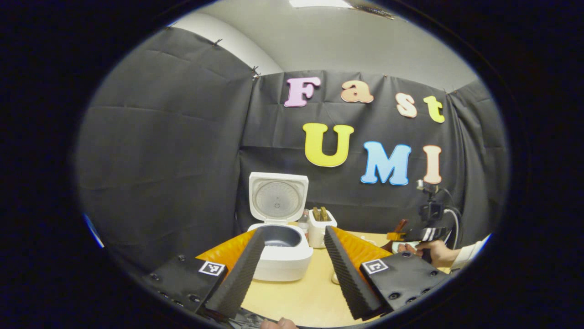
distance from camera to the spot at pixel (331, 271): 47 cm
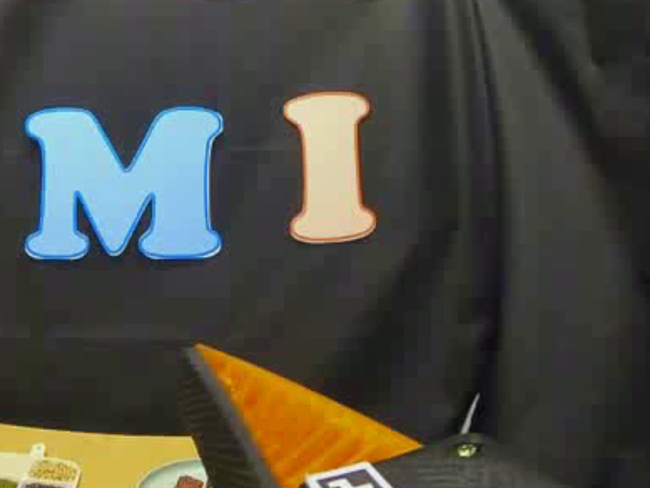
distance from camera to the spot at pixel (129, 447): 80 cm
